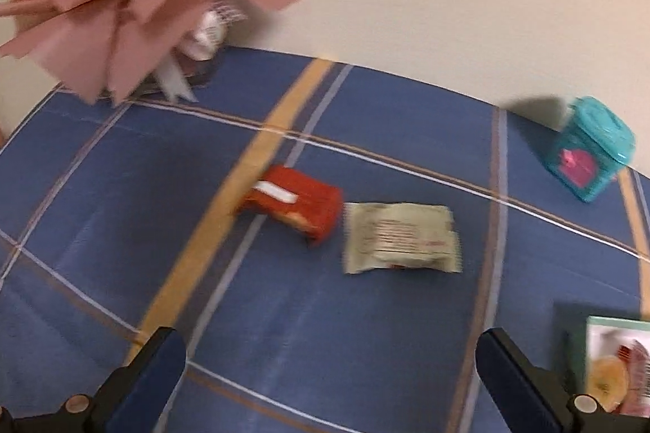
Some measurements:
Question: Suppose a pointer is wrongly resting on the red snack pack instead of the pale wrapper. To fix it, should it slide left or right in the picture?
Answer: Right

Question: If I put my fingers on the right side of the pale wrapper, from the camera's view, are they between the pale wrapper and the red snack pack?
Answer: No

